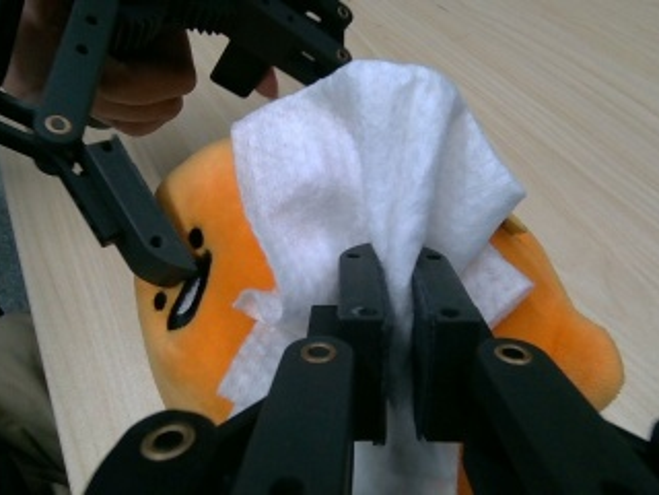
1. From where the camera stands, is pixel (493, 27) or the crumpled white wet wipe at (369, 186) closer?
crumpled white wet wipe at (369, 186)
2. Determine whether pixel (332, 106) is positioned at a distance of less than 2.1 inches from the camera.
no
3. Give me the range from the camera to pixel (616, 260). I need it in inches. Leave out the unit.
8.4
4. camera distance: pixel (36, 382) less than pixel (202, 357)?
no
5. What is the depth value of pixel (295, 130) (inches)? Leave out the unit.
4.5
6. distance from camera to pixel (639, 178) (inches)? Leave out the unit.
9.6
